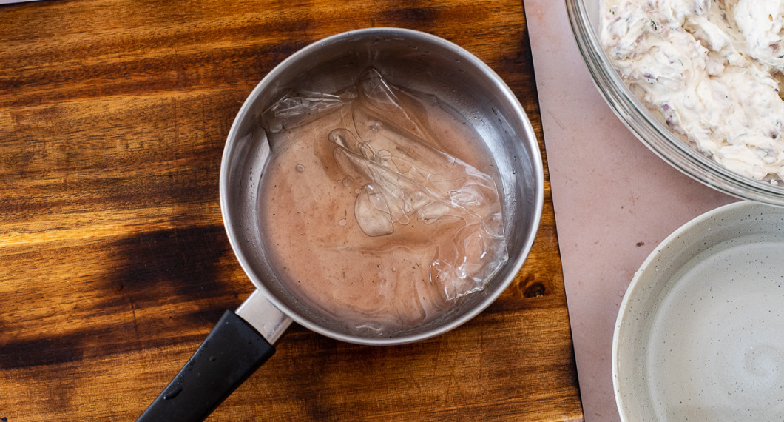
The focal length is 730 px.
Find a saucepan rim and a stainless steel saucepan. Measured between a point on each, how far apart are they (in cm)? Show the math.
Saucepan rim: at (238, 138), depth ≈ 35.5 cm
Stainless steel saucepan: at (252, 157), depth ≈ 38.5 cm
Gap across the image ≈ 0.7 cm
Depth gap = 38.5 - 35.5 = 3.0 cm
Distance = √(gap across the image² + depth gap²) = √(0.7² + 3.0²) = 3.1 cm
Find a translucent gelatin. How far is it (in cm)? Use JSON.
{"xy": [379, 206], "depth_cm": 38.5}
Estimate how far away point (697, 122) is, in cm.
37.6
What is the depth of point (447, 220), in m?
0.388
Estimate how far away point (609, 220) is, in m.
0.407
